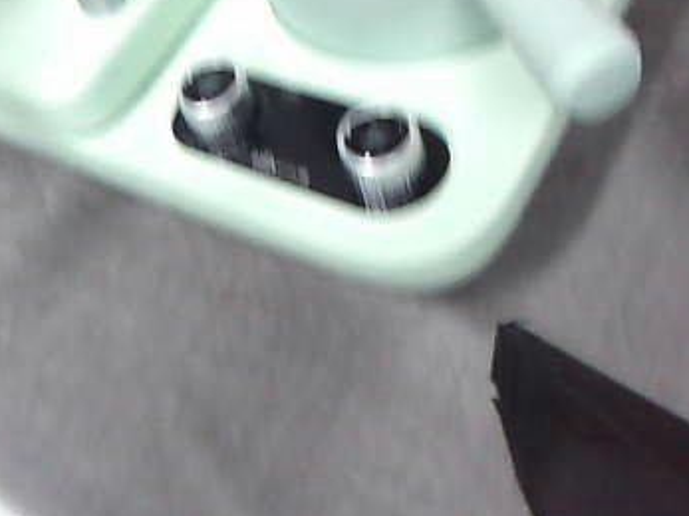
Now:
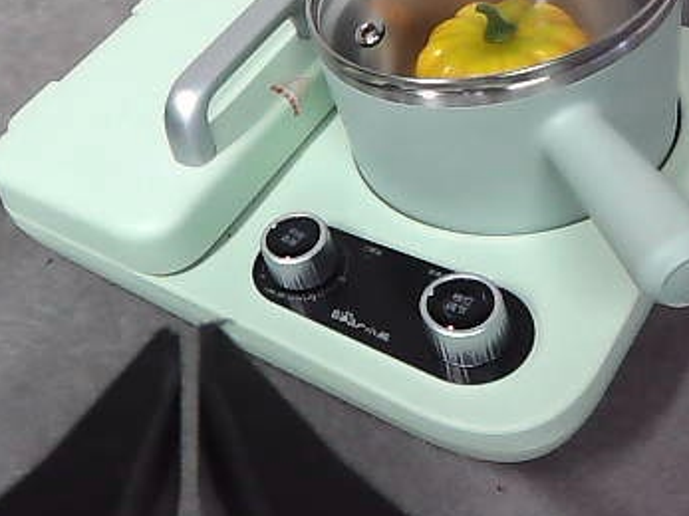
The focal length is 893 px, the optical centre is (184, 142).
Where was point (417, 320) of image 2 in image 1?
[336, 159]
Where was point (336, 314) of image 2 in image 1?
[256, 162]
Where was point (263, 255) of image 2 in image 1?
[180, 107]
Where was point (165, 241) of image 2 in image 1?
[76, 99]
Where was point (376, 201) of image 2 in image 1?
[292, 39]
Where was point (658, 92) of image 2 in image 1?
out of view
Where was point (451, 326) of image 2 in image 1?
[368, 160]
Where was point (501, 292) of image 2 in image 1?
[418, 123]
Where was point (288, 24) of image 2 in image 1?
out of view
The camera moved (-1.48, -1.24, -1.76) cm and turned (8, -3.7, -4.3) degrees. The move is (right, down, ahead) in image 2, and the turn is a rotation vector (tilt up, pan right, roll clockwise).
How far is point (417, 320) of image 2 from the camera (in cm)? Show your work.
Same point in image 1: (336, 159)
Lens distortion: small
With the camera's turn undone = (336, 159) rotated by (-8, 3.7, 4.3) degrees = (392, 300)
Shift in x = 392 − 417 = -25 px
Pixels from centre = 392 − 184 = 208 px
Depth = (focal length × move right − pixels from centre × move ahead) ÷ shift = (893 × (-1.48) − 208 × (-1.76)) ÷ (-25) = (-1321.64 − (-366.08)) ÷ (-25) = -955.56 ÷ (-25) = 38.2 cm
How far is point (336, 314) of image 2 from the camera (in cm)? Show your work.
Same point in image 1: (256, 162)
Lens distortion: small
With the camera's turn undone = (256, 162) rotated by (-8, 3.7, 4.3) degrees = (309, 296)
Shift in x = 309 − 336 = -27 px
Pixels from centre = 309 − 184 = 125 px
Depth = (focal length × move right − pixels from centre × move ahead) ÷ shift = (893 × (-1.48) − 125 × (-1.76)) ÷ (-27) = (-1321.64 − (-220)) ÷ (-27) = -1101.64 ÷ (-27) = 40.8 cm
